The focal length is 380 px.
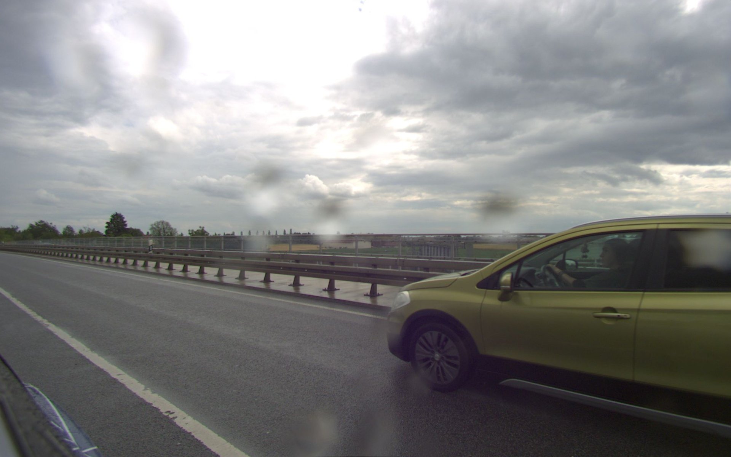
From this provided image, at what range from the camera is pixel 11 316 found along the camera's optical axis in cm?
718

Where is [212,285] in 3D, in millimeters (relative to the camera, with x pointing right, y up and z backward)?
(-4257, -1625, -10994)

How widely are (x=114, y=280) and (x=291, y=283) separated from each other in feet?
22.7

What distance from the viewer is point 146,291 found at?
33.1ft

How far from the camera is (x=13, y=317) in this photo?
705 centimetres

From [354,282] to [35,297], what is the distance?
7.85m

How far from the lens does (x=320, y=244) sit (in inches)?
555

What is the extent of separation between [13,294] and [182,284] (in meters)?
3.96

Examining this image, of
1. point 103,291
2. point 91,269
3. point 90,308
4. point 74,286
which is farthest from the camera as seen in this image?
point 91,269

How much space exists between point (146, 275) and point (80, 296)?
508 cm

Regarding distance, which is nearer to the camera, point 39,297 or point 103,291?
point 39,297

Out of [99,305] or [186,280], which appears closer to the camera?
[99,305]

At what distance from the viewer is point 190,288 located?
35.2 ft

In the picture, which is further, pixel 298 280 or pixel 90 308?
pixel 298 280

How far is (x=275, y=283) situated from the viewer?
10.4 meters

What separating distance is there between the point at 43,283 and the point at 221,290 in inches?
282

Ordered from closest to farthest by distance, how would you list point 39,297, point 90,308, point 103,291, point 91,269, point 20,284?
point 90,308 → point 39,297 → point 103,291 → point 20,284 → point 91,269

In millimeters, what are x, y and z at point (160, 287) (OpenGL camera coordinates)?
(-5730, -1680, -10931)

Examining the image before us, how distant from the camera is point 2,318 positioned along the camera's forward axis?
274 inches

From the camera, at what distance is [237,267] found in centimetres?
1130

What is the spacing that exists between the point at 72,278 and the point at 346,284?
428 inches

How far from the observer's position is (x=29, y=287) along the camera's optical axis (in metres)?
11.3

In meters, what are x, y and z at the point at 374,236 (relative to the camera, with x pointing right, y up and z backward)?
(0.50, -0.29, -12.47)
